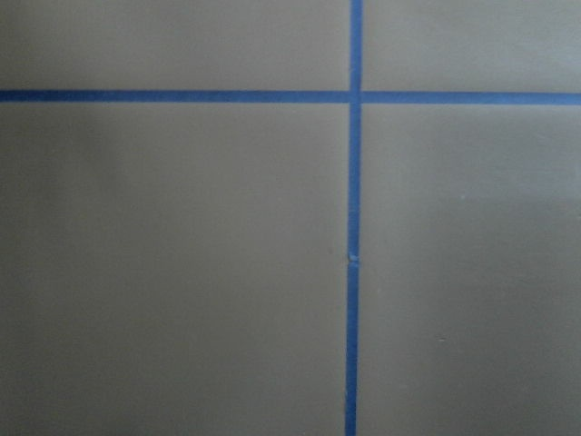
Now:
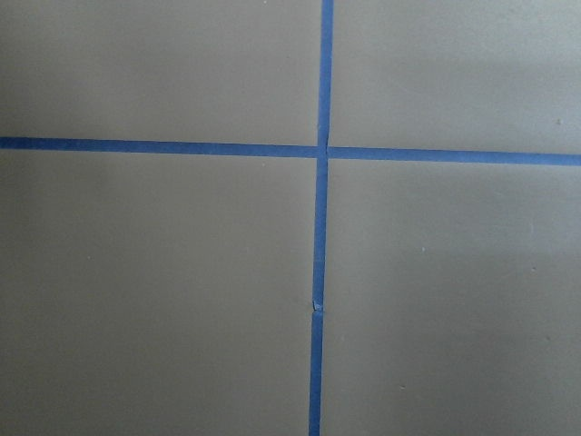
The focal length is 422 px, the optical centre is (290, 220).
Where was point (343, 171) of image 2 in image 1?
[377, 116]
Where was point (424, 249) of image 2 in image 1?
[463, 196]
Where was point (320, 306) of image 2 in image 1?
[356, 257]
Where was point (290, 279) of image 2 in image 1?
[323, 230]
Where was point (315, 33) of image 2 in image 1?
out of view
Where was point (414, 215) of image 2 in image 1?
[452, 161]
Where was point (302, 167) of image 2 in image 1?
[334, 113]
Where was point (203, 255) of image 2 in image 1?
[235, 207]
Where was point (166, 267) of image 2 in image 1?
[197, 219]
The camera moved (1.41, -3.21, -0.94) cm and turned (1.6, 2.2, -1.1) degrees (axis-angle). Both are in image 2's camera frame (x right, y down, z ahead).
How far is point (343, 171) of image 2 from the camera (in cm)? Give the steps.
In image 1: (377, 116)
Lens distortion: small
Corrected for the turn = (377, 116) rotated by (-1.6, -2.2, 1.1) degrees = (362, 131)
Shift in y = 131 - 171 = -40 px
Pixels from centre = 131 - 220 = -89 px
Depth = (focal length * move down - pixels from centre * move ahead) / shift = (422 * (-3.21) - (-89) * (-0.94)) / (-40) = (-1354.62 - 83.66) / (-40) = -1438.28 / (-40) = 36.0 cm
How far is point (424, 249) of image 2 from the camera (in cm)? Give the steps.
In image 1: (463, 196)
Lens distortion: small
Corrected for the turn = (463, 196) rotated by (-1.6, -2.2, 1.1) degrees = (444, 211)
Shift in y = 211 - 249 = -38 px
Pixels from centre = 211 - 220 = -9 px
Depth = (focal length * move down - pixels from centre * move ahead) / shift = (422 * (-3.21) - (-9) * (-0.94)) / (-38) = (-1354.62 - 8.46) / (-38) = -1363.08 / (-38) = 35.9 cm
